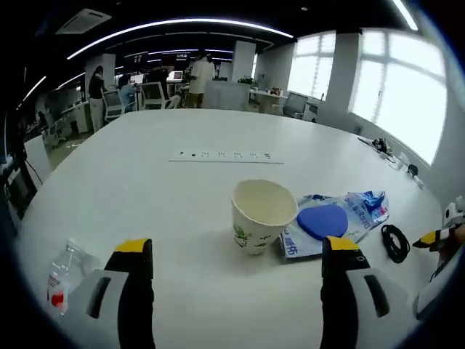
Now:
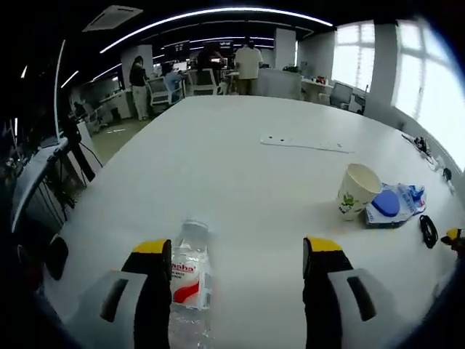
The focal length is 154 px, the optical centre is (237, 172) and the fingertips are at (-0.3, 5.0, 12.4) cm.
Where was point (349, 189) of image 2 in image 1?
[237, 220]
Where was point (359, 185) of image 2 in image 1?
[244, 213]
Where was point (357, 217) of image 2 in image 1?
[270, 249]
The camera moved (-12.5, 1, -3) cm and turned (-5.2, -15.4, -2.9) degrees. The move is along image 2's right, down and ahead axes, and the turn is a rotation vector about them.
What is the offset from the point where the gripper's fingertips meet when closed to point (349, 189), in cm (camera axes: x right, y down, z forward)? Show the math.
Match in image 1: (237, 220)
Lens distortion: too large to triangulate
Estimated depth ≈ 18.0 cm
Right of the camera ≈ 16.2 cm
Down from the camera ≈ 2.4 cm
From the fingertips = (right, down, depth) - fingertips = (16.2, 2.4, 18.0) - (-0.3, 5.0, 12.4) = (16.5, -2.6, 5.6) cm
Between the fingers? no
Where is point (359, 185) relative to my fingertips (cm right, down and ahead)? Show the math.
Match in image 1: (244, 213)
Lens distortion: too large to triangulate
Estimated depth ≈ 15.9 cm
Right of the camera ≈ 16.4 cm
Down from the camera ≈ 1.7 cm
From the fingertips = (right, down, depth) - fingertips = (16.4, 1.7, 15.9) - (-0.3, 5.0, 12.4) = (16.7, -3.3, 3.5) cm
Between the fingers? no
